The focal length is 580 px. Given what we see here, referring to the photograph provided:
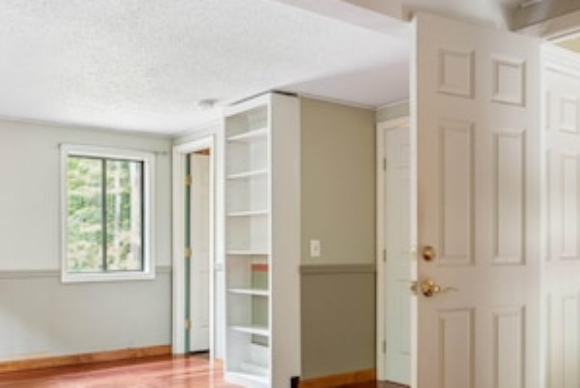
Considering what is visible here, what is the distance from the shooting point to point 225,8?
9.68 ft

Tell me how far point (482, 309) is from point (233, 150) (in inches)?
116

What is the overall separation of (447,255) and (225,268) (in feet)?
8.94

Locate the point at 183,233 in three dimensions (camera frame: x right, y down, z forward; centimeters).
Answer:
(-113, 42, 597)

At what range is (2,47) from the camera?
3258mm

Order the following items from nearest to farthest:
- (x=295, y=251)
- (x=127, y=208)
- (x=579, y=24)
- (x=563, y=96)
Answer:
1. (x=579, y=24)
2. (x=563, y=96)
3. (x=295, y=251)
4. (x=127, y=208)

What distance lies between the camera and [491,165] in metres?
2.73

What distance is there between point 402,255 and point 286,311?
110 centimetres

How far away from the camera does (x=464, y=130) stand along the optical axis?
265 cm

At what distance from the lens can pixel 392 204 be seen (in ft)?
16.5

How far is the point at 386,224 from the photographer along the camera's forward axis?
16.6ft

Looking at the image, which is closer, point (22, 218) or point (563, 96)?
point (563, 96)

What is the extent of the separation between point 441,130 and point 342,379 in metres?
2.83

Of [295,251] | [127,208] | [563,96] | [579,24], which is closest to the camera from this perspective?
[579,24]

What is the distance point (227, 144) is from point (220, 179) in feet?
1.00

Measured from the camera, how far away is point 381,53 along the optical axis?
378cm

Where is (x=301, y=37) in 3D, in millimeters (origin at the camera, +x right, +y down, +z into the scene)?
(40, -858, 3441)

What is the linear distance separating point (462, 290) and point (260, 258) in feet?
8.93

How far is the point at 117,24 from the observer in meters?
3.02

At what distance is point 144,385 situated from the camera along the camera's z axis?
4.47m

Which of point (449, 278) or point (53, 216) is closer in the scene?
point (449, 278)

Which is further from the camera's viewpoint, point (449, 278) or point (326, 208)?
point (326, 208)

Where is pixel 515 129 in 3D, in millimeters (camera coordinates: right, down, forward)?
(977, -271, 2842)
